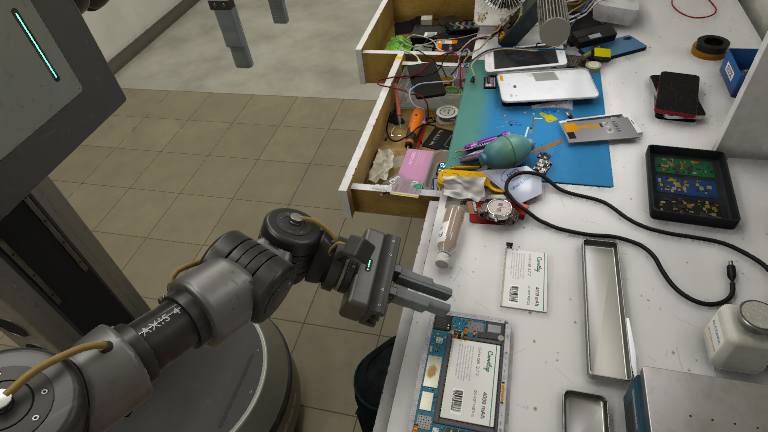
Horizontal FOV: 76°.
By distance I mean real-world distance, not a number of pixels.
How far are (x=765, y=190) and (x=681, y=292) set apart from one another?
0.935 ft

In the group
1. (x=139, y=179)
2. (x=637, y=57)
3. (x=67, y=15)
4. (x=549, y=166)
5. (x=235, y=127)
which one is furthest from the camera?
(x=235, y=127)

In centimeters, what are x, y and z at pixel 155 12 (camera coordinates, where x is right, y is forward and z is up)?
(-151.7, 326.7, 135.1)

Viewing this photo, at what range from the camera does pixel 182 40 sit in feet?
10.568

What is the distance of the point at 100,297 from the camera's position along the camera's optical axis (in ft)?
3.478

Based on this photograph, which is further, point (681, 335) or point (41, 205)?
point (41, 205)

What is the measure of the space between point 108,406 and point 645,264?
69.1 centimetres

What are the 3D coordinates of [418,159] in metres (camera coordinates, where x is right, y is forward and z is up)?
(0.073, 1.044, 0.120)

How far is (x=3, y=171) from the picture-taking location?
2.072 ft

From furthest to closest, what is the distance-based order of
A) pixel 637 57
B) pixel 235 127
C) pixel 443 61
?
pixel 235 127, pixel 443 61, pixel 637 57

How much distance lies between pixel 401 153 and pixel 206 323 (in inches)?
27.72

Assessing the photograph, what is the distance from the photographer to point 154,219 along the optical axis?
6.651ft

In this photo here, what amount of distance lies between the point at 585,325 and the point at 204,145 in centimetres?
210.5

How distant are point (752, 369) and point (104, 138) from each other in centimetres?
272.0

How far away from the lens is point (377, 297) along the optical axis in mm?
583

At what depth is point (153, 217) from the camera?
203.7cm

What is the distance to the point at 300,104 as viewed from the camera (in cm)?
253.6

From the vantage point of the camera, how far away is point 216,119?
2514mm

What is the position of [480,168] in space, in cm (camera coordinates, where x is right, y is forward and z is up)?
(17.6, 89.5, 8.6)

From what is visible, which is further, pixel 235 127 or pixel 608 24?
pixel 235 127

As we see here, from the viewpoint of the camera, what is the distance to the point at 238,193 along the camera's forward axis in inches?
82.32

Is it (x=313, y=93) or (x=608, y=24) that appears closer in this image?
(x=608, y=24)

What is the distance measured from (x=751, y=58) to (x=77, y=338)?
1.505 meters
